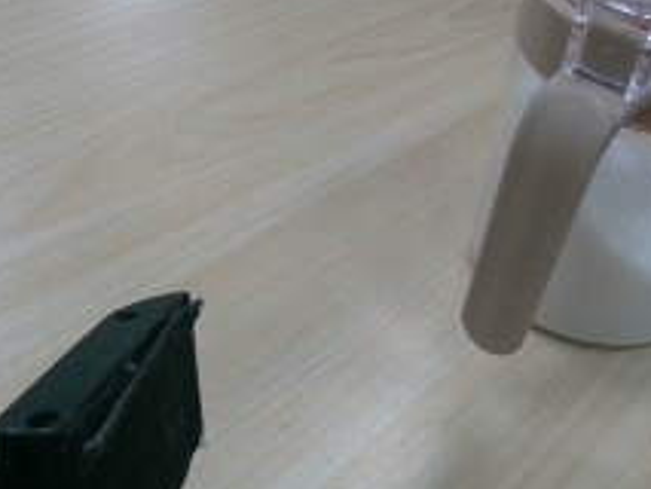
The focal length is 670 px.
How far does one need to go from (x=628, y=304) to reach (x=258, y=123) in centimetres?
16.0

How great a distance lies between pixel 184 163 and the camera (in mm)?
252

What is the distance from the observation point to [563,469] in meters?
0.165

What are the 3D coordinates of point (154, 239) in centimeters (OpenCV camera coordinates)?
(-5.5, -0.1, 22.3)

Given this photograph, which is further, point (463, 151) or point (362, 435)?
point (463, 151)

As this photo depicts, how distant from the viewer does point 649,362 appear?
0.624 ft

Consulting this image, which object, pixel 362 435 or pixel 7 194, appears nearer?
pixel 362 435

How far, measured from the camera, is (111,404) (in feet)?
0.241

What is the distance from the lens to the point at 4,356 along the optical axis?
0.188 meters

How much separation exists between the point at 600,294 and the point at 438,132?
116 millimetres

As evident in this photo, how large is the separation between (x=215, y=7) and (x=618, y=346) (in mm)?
258

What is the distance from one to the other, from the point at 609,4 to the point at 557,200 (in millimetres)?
38

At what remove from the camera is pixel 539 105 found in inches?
5.11

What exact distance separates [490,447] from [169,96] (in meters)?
0.196

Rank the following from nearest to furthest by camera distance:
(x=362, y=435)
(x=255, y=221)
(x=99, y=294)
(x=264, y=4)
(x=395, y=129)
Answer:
(x=362, y=435)
(x=99, y=294)
(x=255, y=221)
(x=395, y=129)
(x=264, y=4)

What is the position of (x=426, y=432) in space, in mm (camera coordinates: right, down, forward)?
(27, 50, 173)

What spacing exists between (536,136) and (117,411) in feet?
0.310

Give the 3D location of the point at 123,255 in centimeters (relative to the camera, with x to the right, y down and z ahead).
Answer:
(-6.3, 0.4, 21.7)

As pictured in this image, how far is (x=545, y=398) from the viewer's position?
0.180m

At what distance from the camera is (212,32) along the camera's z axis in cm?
32.7

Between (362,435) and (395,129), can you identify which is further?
(395,129)

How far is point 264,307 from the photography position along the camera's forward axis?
0.203 m

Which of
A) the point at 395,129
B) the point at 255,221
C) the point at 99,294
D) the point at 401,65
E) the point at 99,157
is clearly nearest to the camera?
the point at 99,294
